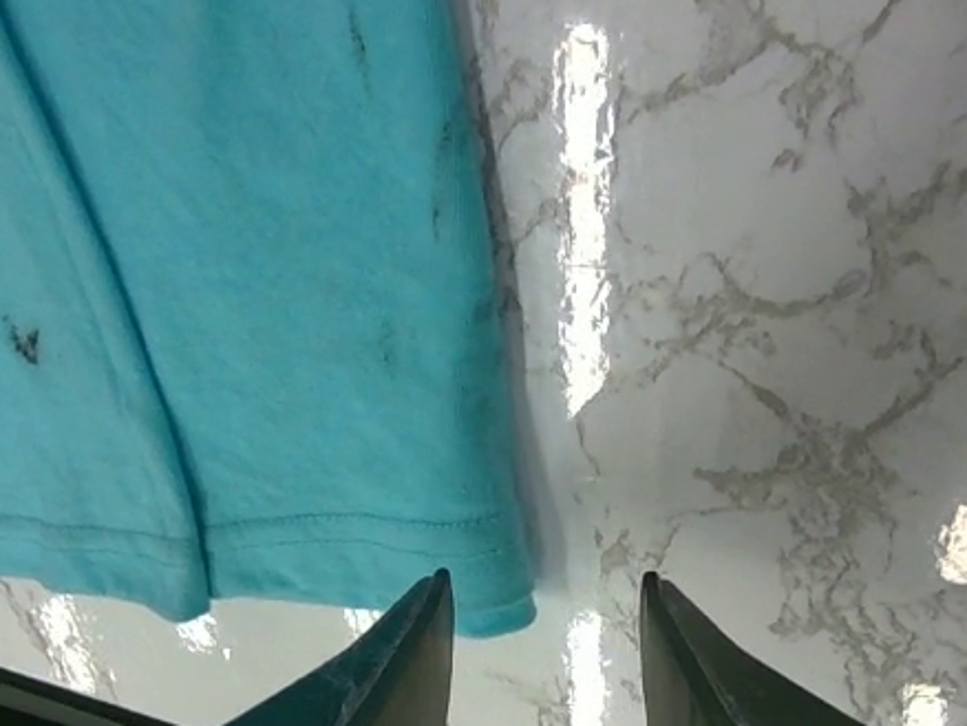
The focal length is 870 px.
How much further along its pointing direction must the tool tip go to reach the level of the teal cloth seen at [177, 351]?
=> 6.2 cm.
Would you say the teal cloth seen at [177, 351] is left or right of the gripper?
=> Left.
